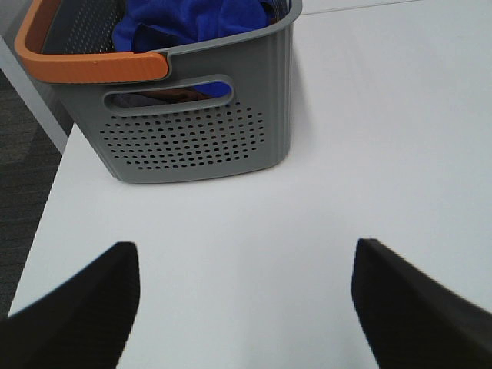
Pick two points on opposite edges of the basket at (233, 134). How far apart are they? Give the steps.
Actual size ≈ 22.3 cm
Edges: (54, 91), (290, 91)
Apparent size = 290 - 54 = 236 px
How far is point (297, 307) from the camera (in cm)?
35.7
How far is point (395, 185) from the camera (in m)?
0.43
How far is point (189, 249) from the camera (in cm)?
40.8
